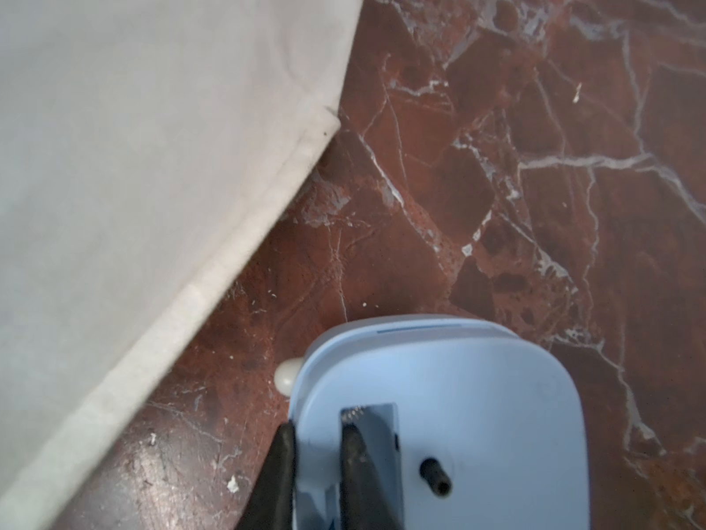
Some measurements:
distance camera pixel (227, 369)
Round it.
approximately 14 cm
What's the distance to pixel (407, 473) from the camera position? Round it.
approximately 9 cm
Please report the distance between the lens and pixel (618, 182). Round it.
approximately 19 cm
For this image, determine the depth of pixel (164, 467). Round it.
approximately 13 cm
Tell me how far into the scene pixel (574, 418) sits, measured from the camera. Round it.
approximately 10 cm
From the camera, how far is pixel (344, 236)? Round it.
approximately 15 cm
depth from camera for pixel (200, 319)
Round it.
approximately 8 cm
